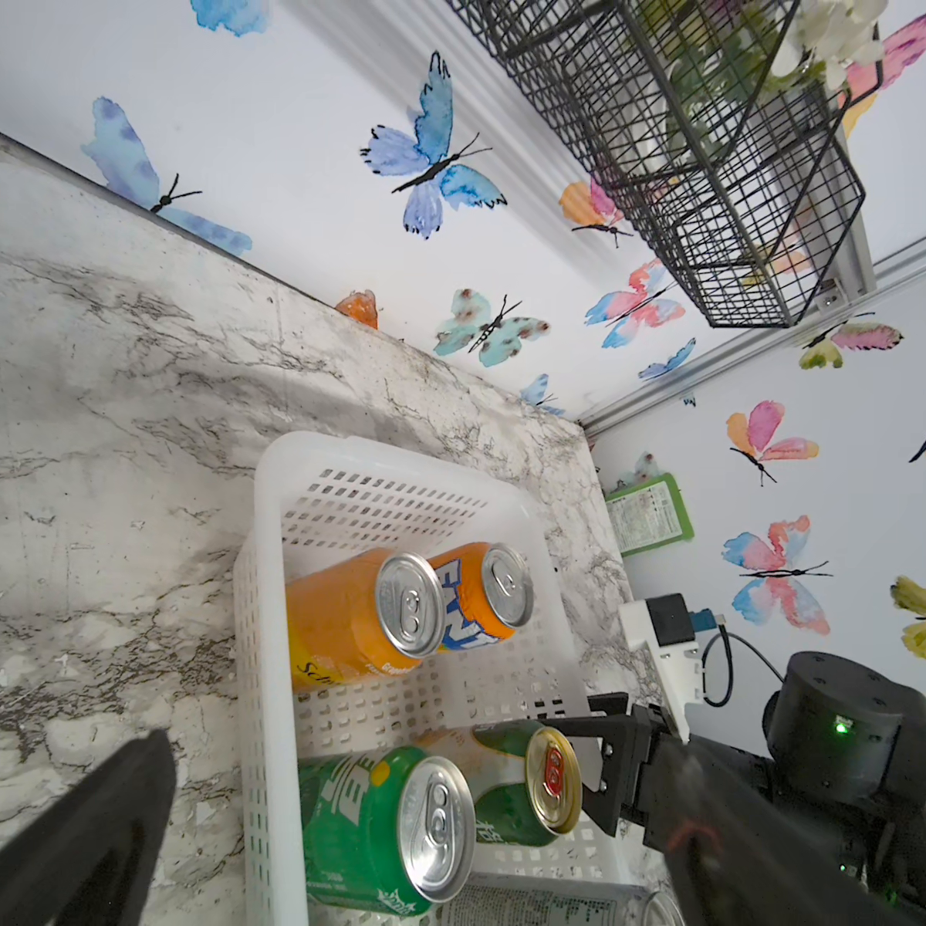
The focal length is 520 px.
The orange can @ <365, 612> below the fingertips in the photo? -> No.
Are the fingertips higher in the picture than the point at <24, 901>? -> Yes.
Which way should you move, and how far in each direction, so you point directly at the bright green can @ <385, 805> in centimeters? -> It needs 1.1 cm to the left and 13.8 cm down.
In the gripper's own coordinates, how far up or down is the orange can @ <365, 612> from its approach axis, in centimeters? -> The gripper's vertical error to the orange can @ <365, 612>, expressed in its own frame, is 8.7 cm down.
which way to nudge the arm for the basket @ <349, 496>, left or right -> Hmm, left.
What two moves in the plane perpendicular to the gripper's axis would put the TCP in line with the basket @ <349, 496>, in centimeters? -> The sideways and vertical offset from the gripper's axis to the basket @ <349, 496> is 3.9 cm to the left and 7.7 cm down.
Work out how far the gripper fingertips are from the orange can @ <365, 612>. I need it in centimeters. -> Around 16.5 cm, I'd say.
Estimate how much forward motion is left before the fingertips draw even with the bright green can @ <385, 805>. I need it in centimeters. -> Roughly 8.0 cm ahead of the tips.
